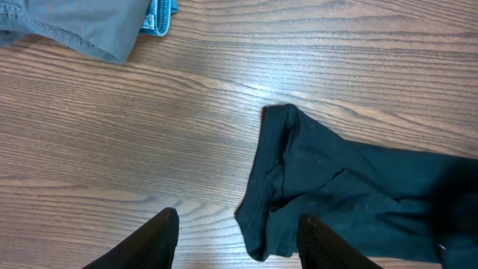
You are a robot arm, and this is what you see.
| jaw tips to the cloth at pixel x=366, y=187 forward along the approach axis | 18.6 cm. |
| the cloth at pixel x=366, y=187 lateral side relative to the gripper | Right. |
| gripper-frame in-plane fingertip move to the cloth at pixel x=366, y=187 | Right: 16.7 cm and down: 13.0 cm. |
